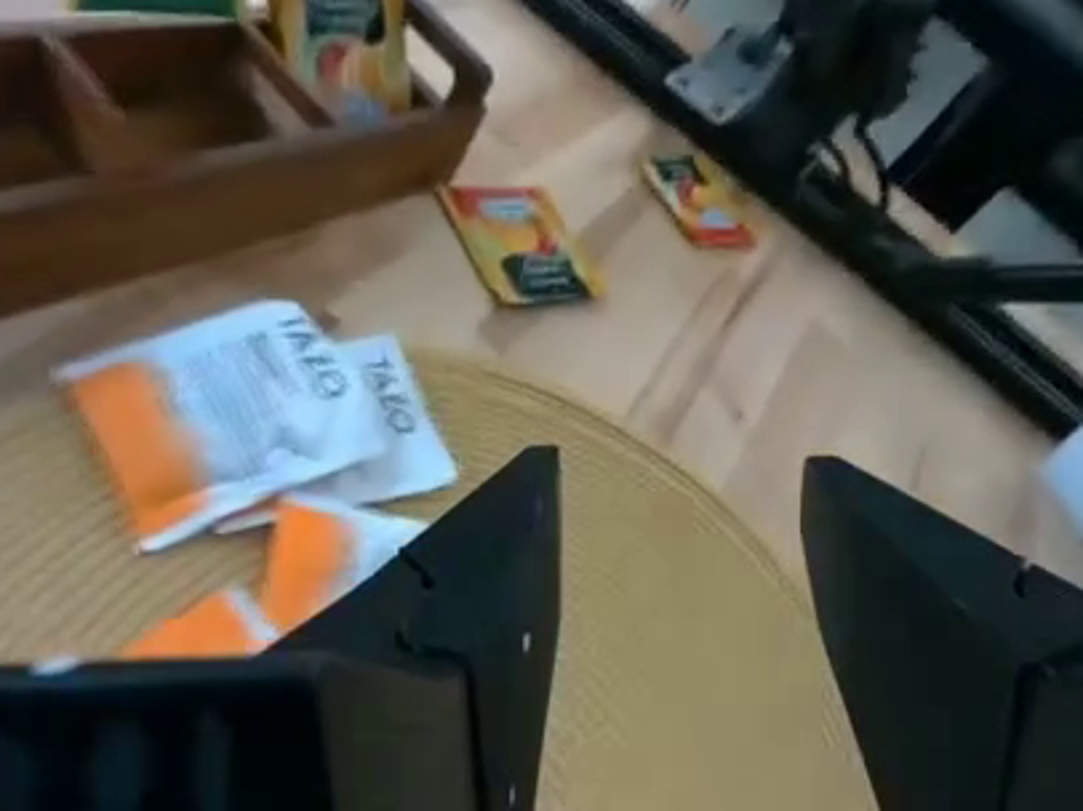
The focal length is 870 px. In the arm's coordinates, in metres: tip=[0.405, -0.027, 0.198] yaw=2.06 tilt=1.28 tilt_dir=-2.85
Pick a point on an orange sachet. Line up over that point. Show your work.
Orange sachet: at (308, 556)
Spot straight below the gripper: below the image
Error right in the image: about -0.013 m
Error up in the image: about 0.088 m
Image right, in the arm's axes = (cos(yaw), sin(yaw)) = (cos(2.06), sin(2.06)) = (-0.470, 0.883)
Image up, in the arm's axes = (-sin(yaw), cos(yaw)) = (-0.883, -0.470)
Move = error right * image right + error up * image up = -0.013 * (-0.470, 0.883) + 0.088 * (-0.883, -0.470) = (-0.072, -0.053) m
Goal = tip + move = (0.405, -0.027) + (-0.072, -0.053) = (0.333, -0.080) m
Distance to move = sqrt((-0.072)^2 + (-0.053)^2) = 0.089 m
Lined up before the move (within 0.02 m)? 0.089 >= 0.02, so no
